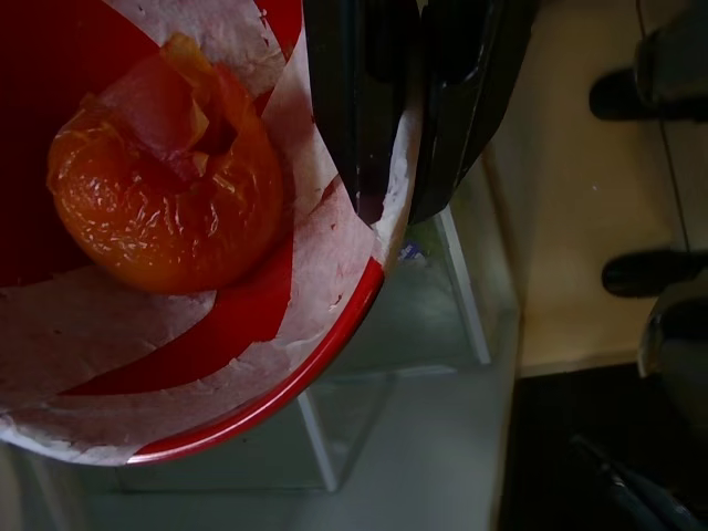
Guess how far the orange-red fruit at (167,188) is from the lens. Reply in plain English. It's roughly 0.119 meters from the lens.
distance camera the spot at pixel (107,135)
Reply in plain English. About 0.118 meters.
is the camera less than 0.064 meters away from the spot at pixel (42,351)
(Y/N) N
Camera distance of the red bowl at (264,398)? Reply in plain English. About 0.088 meters from the camera.
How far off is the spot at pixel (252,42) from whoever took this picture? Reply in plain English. It's 0.142 meters away.
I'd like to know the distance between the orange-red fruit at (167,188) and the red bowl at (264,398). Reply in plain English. That's roughly 0.066 meters.
